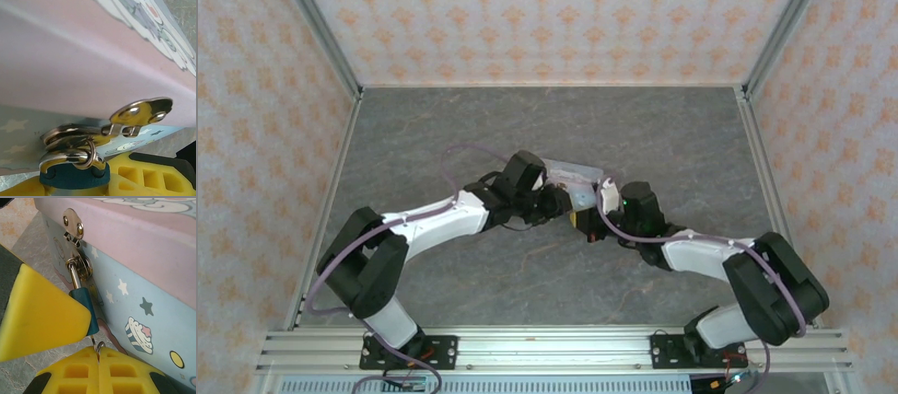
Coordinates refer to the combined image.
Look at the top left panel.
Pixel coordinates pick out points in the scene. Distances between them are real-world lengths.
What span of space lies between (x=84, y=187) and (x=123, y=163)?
0.05 m

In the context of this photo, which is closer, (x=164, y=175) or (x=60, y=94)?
(x=60, y=94)

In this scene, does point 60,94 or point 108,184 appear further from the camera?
point 108,184

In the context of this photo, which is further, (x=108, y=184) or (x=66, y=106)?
(x=108, y=184)

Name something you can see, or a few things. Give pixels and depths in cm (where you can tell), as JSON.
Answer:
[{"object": "hasp", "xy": [139, 112]}, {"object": "cartoon-printed tin", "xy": [37, 43]}, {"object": "padlock", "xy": [72, 178], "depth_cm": 7.6}]

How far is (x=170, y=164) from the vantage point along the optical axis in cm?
12.8

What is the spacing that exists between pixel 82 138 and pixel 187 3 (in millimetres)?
404

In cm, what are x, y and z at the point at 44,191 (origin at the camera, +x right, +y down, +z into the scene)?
(-1.8, 3.3, 7.5)

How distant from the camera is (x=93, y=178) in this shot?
7.8 centimetres

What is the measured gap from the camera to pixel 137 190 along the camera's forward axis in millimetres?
78

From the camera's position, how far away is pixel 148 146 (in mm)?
359

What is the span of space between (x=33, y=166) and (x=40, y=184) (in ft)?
0.05

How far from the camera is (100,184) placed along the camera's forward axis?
7.6 cm

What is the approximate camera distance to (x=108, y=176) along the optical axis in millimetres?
80

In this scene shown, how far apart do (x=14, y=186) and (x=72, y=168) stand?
2.2 centimetres

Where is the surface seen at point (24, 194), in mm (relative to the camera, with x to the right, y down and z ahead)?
(-25, 32, 72)

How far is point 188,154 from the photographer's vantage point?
15.9cm

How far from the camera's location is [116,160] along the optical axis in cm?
12.1
